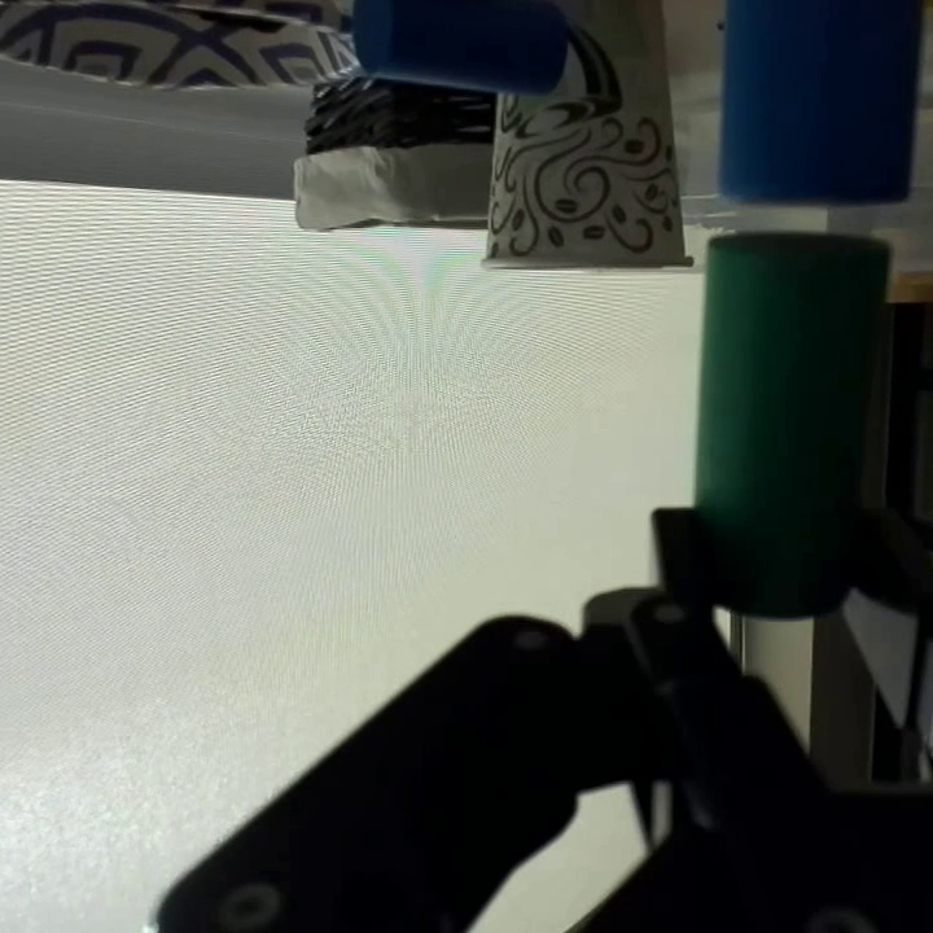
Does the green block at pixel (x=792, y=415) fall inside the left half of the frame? no
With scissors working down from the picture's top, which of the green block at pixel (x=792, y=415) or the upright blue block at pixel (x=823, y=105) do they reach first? the upright blue block
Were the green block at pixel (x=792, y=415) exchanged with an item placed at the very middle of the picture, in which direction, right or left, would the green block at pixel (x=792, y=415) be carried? left
